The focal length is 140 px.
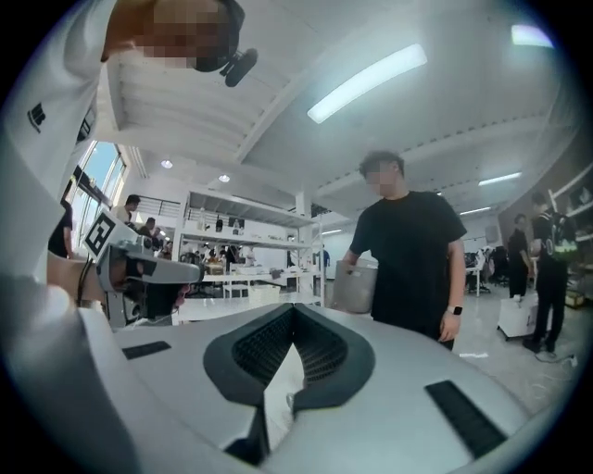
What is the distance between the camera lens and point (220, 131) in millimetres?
1680

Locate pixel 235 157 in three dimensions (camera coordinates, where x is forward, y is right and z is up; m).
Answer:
(2.053, -0.984, 1.289)

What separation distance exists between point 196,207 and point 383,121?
288.0 cm

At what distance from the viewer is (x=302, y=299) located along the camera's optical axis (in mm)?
2113

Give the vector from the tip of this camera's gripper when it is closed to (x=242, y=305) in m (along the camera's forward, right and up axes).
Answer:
(1.494, -0.659, -0.829)

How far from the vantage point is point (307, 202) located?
300.7cm

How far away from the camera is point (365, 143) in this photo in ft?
6.309

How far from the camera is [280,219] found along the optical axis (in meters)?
2.259

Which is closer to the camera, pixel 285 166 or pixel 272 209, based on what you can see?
pixel 272 209

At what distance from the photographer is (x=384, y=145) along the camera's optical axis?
188.9 centimetres

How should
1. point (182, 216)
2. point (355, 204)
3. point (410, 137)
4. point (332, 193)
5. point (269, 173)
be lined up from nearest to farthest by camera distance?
1. point (182, 216)
2. point (410, 137)
3. point (269, 173)
4. point (332, 193)
5. point (355, 204)

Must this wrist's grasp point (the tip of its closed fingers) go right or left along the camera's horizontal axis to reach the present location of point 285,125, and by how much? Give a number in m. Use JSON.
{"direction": "left", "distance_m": 0.124}

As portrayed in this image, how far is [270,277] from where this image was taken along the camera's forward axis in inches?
65.55

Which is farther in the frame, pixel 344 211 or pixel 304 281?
pixel 344 211

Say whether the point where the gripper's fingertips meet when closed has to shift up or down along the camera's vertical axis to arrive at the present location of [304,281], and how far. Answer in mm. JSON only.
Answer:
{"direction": "down", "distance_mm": 848}

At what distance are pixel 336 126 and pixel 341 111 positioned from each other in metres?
0.249

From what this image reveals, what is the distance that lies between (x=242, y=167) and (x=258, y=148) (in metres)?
0.425

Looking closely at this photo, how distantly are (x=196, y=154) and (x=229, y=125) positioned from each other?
718 mm

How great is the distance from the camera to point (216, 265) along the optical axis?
1.321 meters

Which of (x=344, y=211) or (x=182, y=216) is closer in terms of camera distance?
(x=182, y=216)

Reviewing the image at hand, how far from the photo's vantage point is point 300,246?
7.066ft

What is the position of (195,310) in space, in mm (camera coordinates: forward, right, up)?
(1159, -1029, -777)

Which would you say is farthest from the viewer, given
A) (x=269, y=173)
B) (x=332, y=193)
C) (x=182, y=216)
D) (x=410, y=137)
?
(x=332, y=193)

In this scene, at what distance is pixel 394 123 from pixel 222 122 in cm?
244.0

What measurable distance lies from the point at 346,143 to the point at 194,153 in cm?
245.8

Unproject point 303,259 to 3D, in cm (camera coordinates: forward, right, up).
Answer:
(224.4, 13.5, -39.6)

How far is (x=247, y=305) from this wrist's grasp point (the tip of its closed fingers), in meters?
1.796
